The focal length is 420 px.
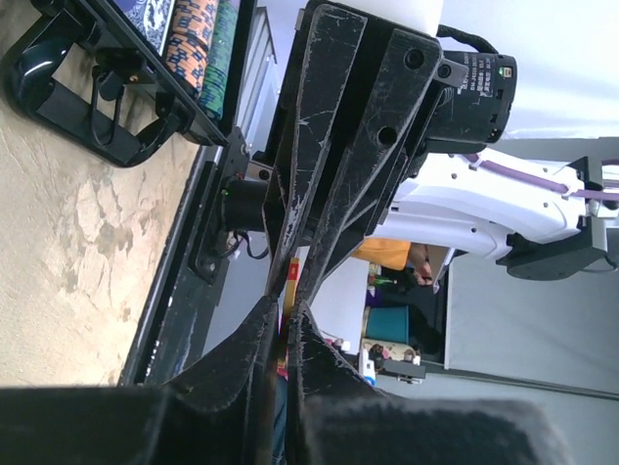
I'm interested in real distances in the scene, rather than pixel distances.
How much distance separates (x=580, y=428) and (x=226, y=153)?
10.562 ft

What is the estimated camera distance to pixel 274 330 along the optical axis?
0.369ft

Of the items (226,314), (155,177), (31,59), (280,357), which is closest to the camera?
(280,357)

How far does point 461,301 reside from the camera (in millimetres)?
3011

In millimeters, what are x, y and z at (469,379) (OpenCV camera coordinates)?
(1094, 1001, 2848)

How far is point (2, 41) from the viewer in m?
0.22

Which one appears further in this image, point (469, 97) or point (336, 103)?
point (469, 97)

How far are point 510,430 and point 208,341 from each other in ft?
1.76

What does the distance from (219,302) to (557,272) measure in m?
0.40

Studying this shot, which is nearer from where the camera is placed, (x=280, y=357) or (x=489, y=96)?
(x=280, y=357)

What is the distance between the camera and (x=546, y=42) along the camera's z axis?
2.076 ft

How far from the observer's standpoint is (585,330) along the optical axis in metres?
2.92

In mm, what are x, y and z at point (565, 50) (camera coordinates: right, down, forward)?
(396, -281, 648)

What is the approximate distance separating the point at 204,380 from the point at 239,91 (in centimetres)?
40.0

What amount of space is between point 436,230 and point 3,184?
1.214ft

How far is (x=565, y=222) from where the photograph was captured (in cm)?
37.3

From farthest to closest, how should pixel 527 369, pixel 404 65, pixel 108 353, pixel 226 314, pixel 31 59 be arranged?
pixel 527 369, pixel 226 314, pixel 108 353, pixel 31 59, pixel 404 65

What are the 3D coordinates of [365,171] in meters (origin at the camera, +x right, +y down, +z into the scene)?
(0.022, -0.024, 0.169)

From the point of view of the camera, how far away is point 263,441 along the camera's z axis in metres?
0.09

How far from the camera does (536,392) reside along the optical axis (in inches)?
110.57

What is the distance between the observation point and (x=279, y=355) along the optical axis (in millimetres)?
119

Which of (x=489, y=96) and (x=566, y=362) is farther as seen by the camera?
(x=566, y=362)

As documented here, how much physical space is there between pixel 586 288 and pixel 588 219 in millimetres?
3178
